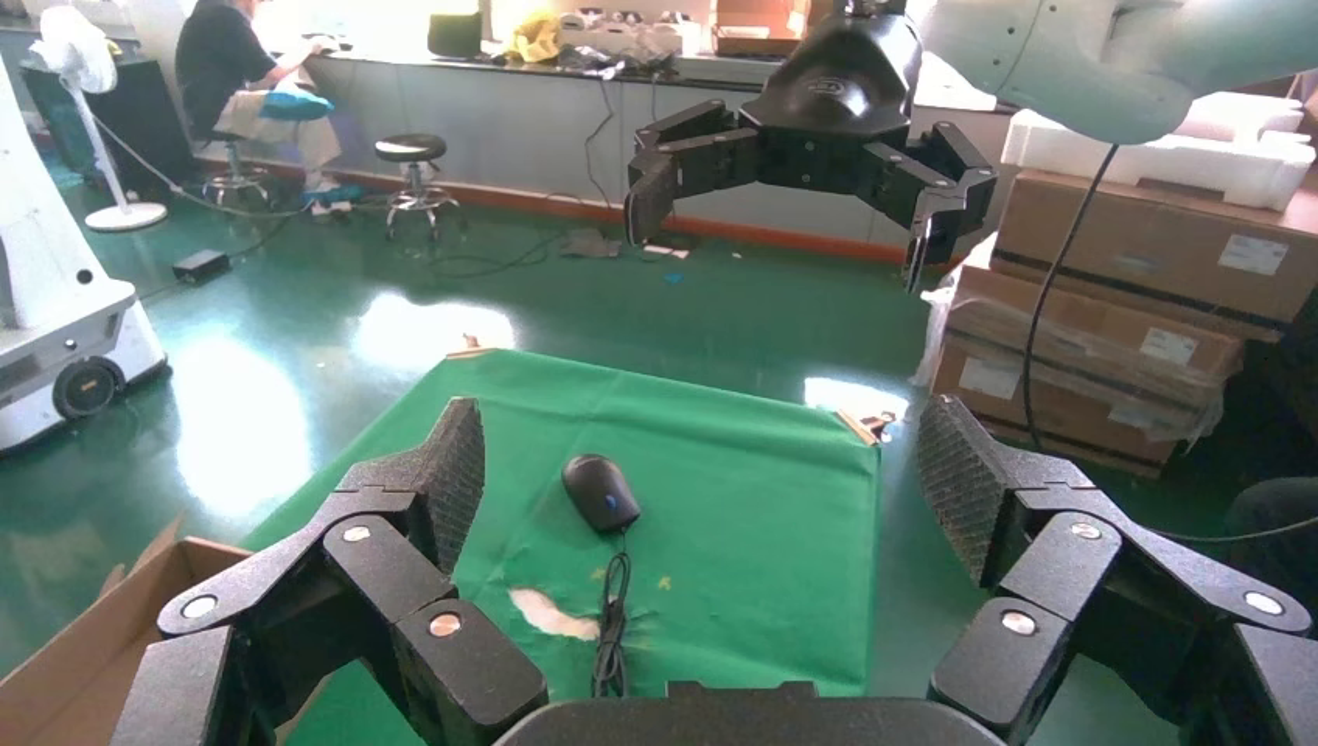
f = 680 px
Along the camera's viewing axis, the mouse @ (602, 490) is 70.1 centimetres out.
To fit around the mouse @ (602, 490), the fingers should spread 6.0 centimetres.
